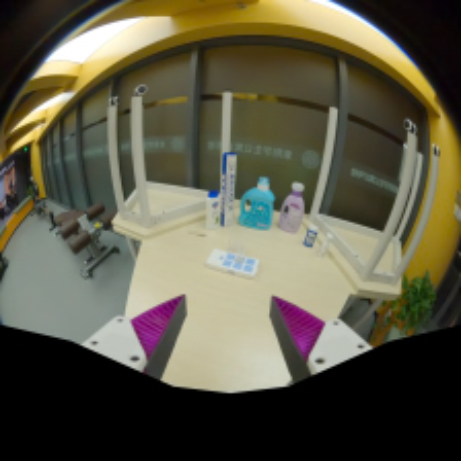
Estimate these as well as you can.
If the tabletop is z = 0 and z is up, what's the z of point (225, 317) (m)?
Approximately 0.000 meters.

